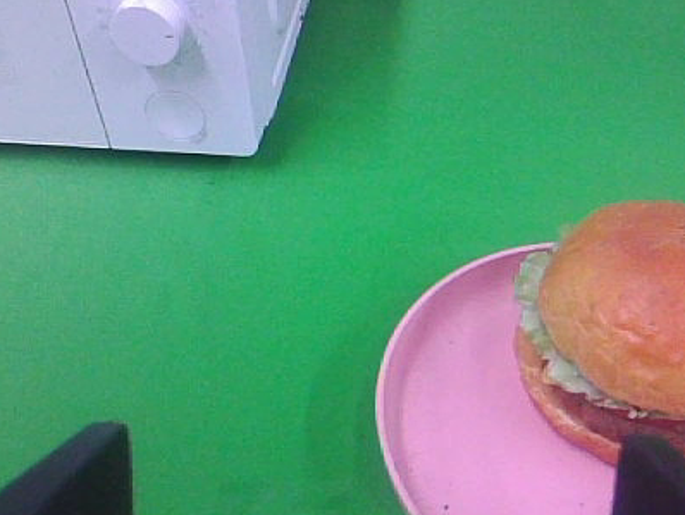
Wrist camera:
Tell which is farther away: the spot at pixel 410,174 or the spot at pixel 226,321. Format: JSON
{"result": "spot at pixel 410,174"}
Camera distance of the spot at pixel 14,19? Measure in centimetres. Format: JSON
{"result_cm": 47.7}
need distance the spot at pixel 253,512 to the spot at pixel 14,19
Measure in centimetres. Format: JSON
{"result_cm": 29.2}
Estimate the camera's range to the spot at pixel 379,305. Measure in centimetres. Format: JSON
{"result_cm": 46.5}
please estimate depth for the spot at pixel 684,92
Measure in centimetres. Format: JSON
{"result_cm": 58.3}
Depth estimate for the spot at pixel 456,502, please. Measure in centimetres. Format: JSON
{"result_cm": 37.2}
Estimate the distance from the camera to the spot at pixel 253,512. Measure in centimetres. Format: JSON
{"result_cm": 38.5}
